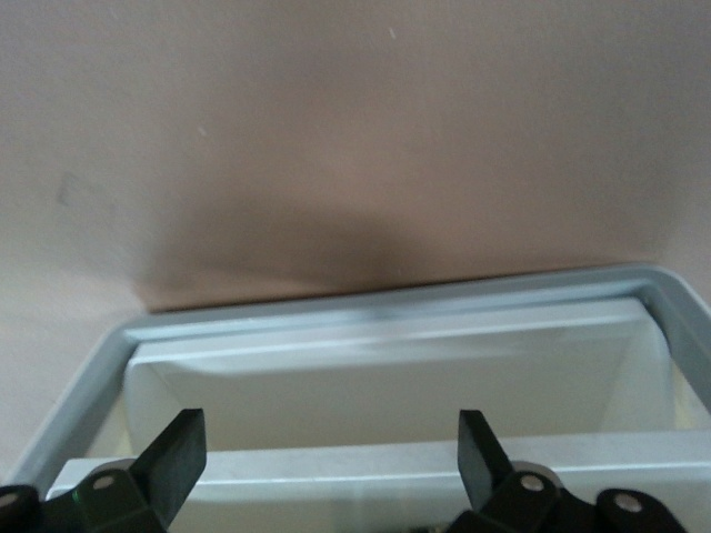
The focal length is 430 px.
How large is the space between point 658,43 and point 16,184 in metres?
0.259

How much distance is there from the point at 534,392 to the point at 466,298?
8.2 cm

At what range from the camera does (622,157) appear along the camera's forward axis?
165 millimetres

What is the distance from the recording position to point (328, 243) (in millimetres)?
202

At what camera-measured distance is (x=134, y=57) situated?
15.2cm

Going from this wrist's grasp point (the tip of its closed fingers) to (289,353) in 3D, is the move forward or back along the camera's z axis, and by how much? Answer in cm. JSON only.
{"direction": "forward", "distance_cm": 5.3}

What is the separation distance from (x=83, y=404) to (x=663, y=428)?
26.6 centimetres

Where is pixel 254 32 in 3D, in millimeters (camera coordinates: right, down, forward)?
(-35, -81, 145)

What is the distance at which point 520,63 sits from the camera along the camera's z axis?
14.6 cm

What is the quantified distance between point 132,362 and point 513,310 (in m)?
0.191

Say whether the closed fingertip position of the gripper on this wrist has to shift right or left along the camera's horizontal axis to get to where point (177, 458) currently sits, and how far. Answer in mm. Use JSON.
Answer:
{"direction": "left", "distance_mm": 44}

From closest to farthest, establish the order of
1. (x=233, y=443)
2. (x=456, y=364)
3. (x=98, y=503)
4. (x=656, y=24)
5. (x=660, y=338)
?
1. (x=98, y=503)
2. (x=656, y=24)
3. (x=660, y=338)
4. (x=456, y=364)
5. (x=233, y=443)

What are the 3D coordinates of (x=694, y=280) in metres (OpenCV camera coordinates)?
(0.160, 0.004, 0.203)

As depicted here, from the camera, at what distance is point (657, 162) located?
166mm

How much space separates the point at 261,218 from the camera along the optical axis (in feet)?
0.640

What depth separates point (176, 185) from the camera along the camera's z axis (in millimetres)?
187

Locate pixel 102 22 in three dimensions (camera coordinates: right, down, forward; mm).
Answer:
(-88, -85, 146)

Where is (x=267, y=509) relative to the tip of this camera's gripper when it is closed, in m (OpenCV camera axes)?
(-0.026, 0.033, 0.006)

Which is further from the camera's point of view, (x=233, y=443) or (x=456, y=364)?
(x=233, y=443)

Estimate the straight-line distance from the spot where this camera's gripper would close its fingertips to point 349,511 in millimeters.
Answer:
32

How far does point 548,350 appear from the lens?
211mm

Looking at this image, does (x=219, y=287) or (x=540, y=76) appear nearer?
(x=540, y=76)

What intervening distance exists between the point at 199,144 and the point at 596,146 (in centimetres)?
15.6

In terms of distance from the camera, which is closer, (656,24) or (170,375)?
(656,24)

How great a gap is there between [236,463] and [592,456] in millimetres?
129

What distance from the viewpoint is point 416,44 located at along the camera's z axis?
14.4 centimetres

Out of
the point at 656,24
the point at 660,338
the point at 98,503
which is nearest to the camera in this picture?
the point at 98,503
